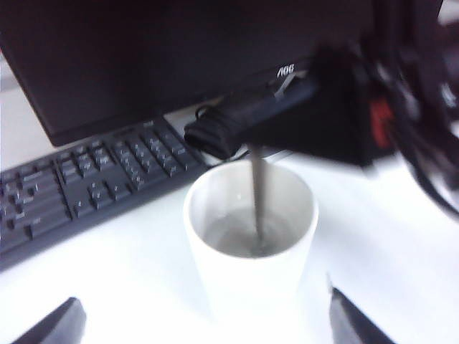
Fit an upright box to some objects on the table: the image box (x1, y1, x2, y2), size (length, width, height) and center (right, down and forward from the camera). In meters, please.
1. white cup: [184, 161, 318, 326], [0.081, 0.080, 0.125], [0.015, 0.065, 0.245] m

